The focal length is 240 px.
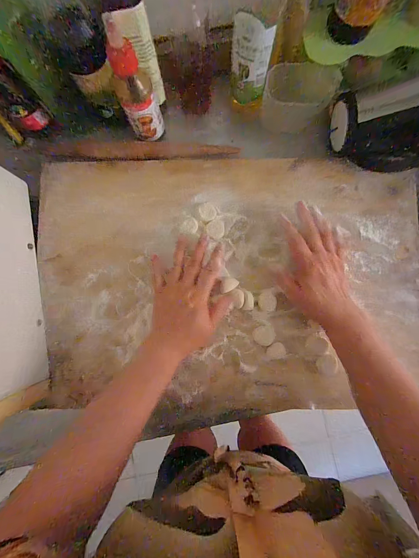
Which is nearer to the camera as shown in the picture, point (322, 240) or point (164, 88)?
point (322, 240)

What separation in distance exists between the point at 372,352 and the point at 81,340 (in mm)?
425

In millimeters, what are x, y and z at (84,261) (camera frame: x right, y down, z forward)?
(-200, -28, 388)

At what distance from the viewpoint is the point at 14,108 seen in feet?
1.13

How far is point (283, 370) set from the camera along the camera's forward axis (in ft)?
1.21

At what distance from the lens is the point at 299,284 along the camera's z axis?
35.1 centimetres

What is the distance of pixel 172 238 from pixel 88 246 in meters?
0.14

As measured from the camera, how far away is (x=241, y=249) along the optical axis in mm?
381

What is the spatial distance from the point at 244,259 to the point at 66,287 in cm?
28.2

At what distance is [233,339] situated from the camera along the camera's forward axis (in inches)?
14.59

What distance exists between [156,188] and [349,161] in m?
0.31

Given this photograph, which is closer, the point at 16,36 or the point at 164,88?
the point at 16,36

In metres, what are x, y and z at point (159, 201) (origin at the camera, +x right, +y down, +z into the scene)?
(-0.081, -0.126, 0.392)

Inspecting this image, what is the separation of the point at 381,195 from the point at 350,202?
0.165 feet

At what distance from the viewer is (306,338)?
367 mm

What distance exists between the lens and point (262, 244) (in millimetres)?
379

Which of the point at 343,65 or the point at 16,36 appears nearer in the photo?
the point at 16,36

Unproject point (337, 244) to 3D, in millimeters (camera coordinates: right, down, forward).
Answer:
(187, -50, 353)

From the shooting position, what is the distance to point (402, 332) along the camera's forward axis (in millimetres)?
358

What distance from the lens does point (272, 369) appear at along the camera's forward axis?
369mm

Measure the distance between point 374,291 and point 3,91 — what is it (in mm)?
599
